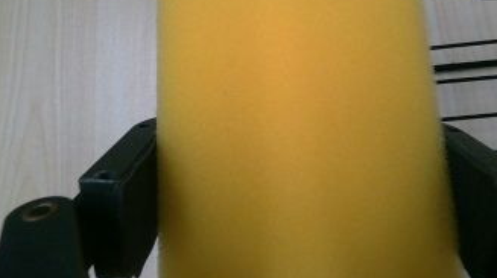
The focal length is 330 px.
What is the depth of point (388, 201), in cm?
7.3
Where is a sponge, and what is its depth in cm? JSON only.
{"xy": [295, 111], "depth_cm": 7.5}
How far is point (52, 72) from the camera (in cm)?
20.3
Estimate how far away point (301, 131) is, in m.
0.07
